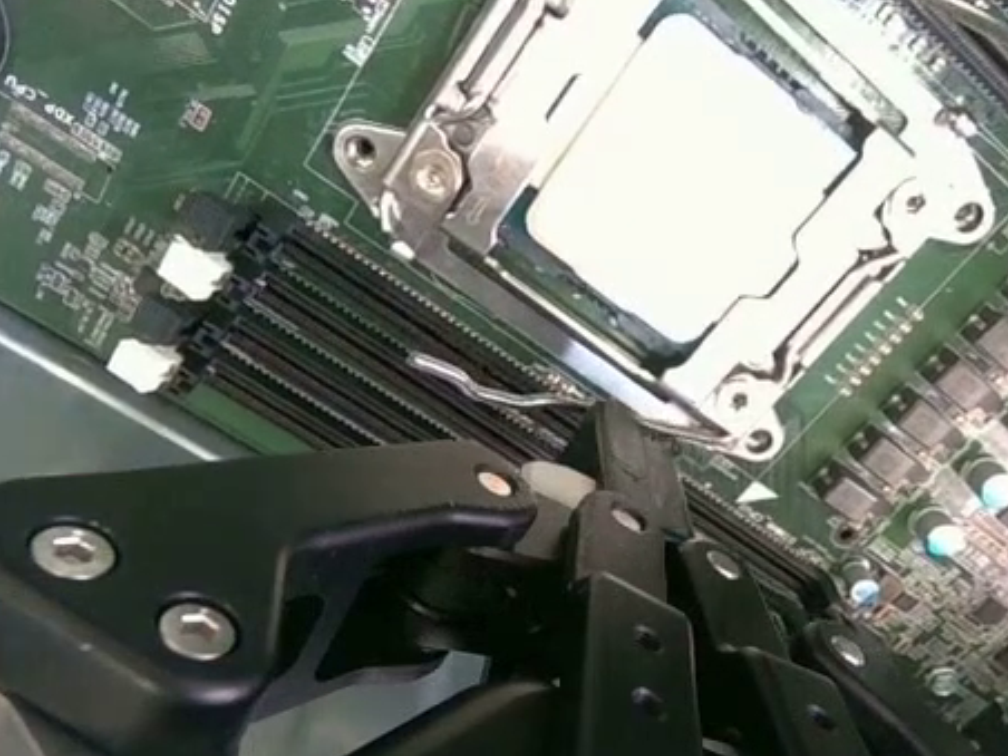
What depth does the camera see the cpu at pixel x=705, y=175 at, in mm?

150

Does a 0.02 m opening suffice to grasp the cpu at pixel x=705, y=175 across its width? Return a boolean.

False

